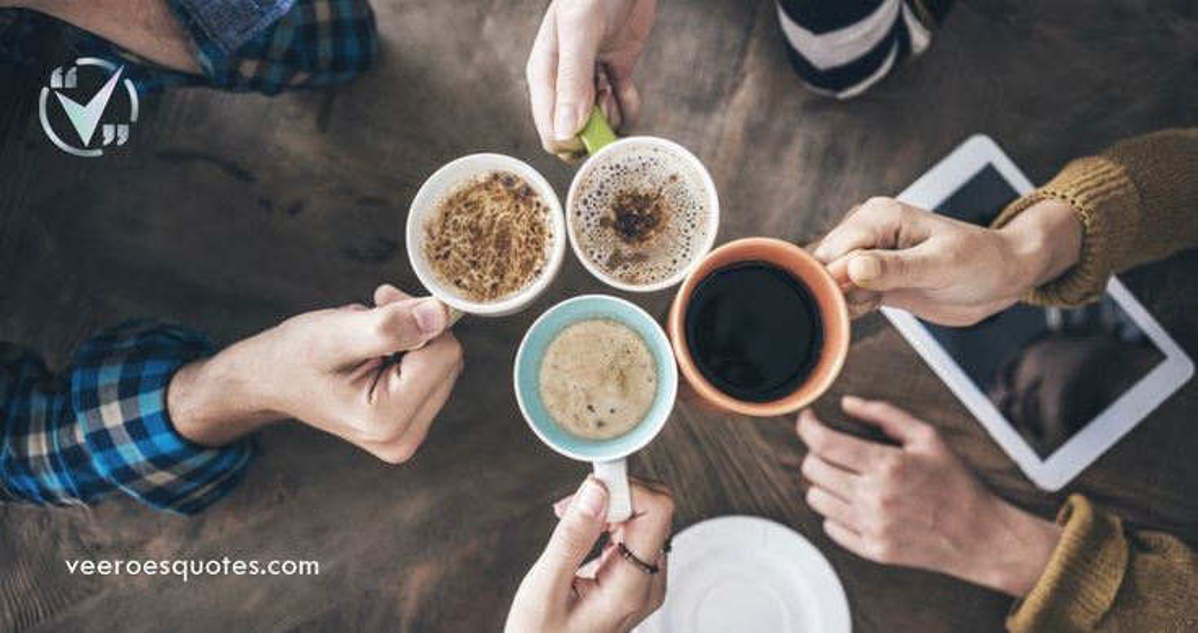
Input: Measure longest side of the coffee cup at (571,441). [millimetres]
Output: Maybe 122 mm.
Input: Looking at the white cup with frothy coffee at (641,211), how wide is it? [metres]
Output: Somewhere near 0.08 m.
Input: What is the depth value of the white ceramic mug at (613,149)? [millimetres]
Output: 511 mm, roughly.
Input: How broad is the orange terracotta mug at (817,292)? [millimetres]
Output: Somewhere near 90 mm.
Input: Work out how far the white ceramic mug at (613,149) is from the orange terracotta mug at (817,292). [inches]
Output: They're about 5 in apart.
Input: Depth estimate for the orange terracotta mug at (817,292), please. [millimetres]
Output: About 504 mm.
